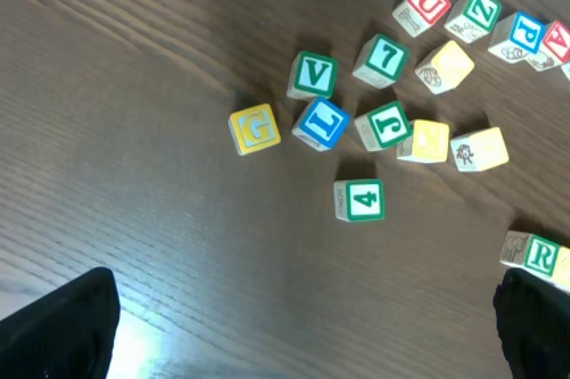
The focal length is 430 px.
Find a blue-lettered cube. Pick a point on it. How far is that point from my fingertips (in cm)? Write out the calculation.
Where the fingertips would meet: pixel (299, 293), depth ≈ 9.5 cm
Blue-lettered cube: pixel (320, 127), depth ≈ 32.2 cm
Forward = object depth - fingertip depth = 32.2 - 9.5 = 22.7 cm
Right of the fingertips ≈ 1.3 cm
Down from the fingertips ≈ -4.3 cm
Total distance = √(forward² + right² + down²) = √(22.7² + 1.3² + (-4.3)²) = 23.1 cm
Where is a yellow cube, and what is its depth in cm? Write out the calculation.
Location: (423, 147)
Opposite edges: (404, 140), (446, 143)
Apparent size = √((446 - 404)² + (143 - 140)²) = 42 px
Real size ≈ 3.4 cm
Depth = focal length × real size / apparent size = 430 × 3.4 / 42 = 34.8 cm
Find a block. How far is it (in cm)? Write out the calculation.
Location: (252, 122)
Opposite edges: (232, 136), (275, 122)
Apparent size = √((275 - 232)² + (136 - 122)²) = 45 px
Real size ≈ 3.2 cm
Depth = focal length × real size / apparent size = 430 × 3.2 / 45 = 30.6 cm
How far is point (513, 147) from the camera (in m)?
0.393
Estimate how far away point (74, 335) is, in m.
0.081
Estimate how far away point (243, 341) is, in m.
0.326
